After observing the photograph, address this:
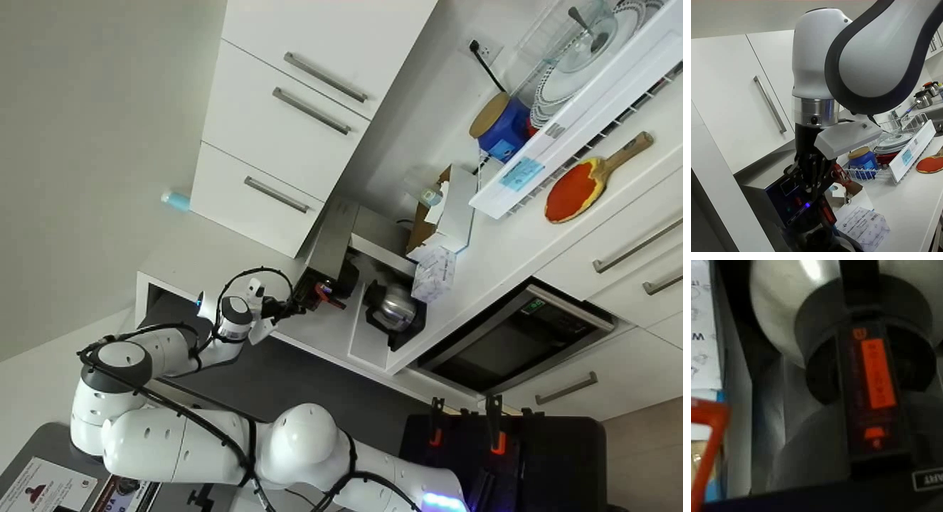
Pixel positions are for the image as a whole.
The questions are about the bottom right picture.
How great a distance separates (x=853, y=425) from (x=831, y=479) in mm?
34

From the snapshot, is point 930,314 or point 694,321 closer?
point 930,314

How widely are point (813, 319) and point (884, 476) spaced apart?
0.208m

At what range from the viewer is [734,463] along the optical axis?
0.665 metres

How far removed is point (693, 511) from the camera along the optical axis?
0.179m

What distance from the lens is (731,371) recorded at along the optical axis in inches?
24.57

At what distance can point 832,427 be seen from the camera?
0.974 feet

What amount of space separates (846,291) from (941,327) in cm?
12.5

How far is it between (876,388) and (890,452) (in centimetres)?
3.4

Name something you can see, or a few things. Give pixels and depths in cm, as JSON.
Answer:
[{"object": "orange-red label", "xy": [876, 373], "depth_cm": 25.9}]

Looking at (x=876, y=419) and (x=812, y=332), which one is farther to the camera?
(x=812, y=332)

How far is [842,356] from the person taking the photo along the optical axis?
269 millimetres

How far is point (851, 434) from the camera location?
23.9cm

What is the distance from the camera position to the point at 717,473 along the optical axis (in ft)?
2.071

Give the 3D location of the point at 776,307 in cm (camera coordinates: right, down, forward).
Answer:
(-2.9, -6.0, 46.5)

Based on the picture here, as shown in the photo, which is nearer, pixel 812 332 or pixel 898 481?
pixel 898 481

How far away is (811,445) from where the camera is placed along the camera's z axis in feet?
0.985

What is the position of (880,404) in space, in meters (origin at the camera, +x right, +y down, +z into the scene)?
(0.027, 0.008, 0.247)
